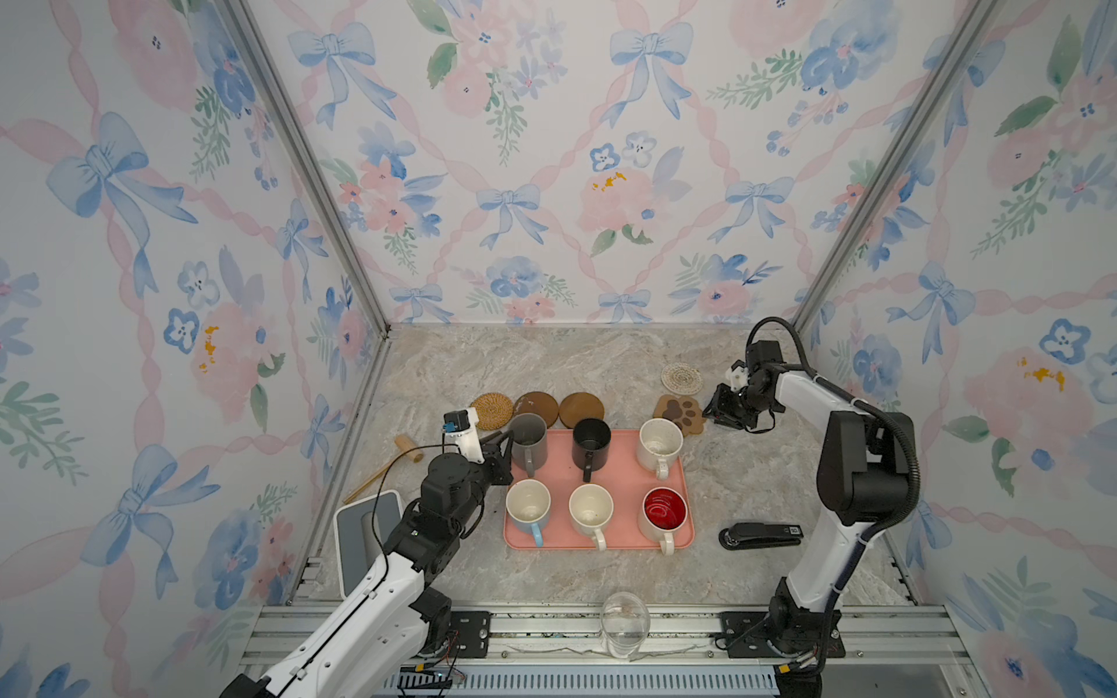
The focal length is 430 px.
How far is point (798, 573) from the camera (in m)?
0.656
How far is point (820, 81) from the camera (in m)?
0.799
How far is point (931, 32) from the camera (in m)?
0.745
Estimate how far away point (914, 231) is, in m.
0.857
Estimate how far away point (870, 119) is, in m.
0.845
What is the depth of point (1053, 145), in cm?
61.2
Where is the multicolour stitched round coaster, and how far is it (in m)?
(682, 378), 1.110 m
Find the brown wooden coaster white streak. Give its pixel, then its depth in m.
(537, 403), 1.058 m
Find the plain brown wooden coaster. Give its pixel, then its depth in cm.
(572, 408), 105.0 cm
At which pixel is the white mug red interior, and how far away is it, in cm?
(664, 510), 87.4 cm
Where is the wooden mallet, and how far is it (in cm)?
(403, 444), 97.7 cm
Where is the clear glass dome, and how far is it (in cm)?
(626, 619), 77.4 cm
